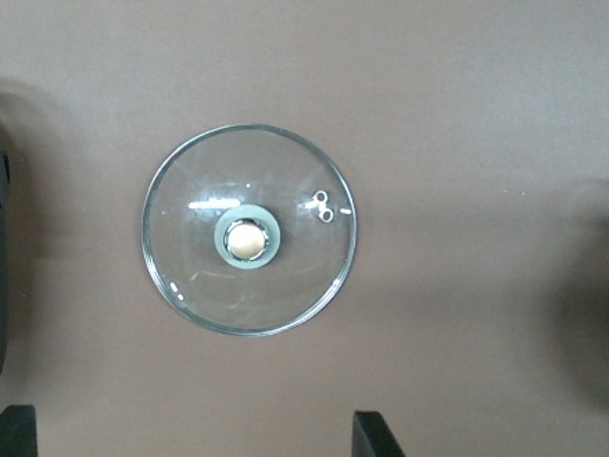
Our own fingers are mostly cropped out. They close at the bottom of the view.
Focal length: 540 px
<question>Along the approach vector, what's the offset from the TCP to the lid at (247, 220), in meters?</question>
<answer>Roughly 0.401 meters.</answer>
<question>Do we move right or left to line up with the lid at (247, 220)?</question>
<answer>It's right for the lid at (247, 220).</answer>
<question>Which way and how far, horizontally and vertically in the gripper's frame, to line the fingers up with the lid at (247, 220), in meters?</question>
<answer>Go 0.029 meters right and 0.044 meters up.</answer>
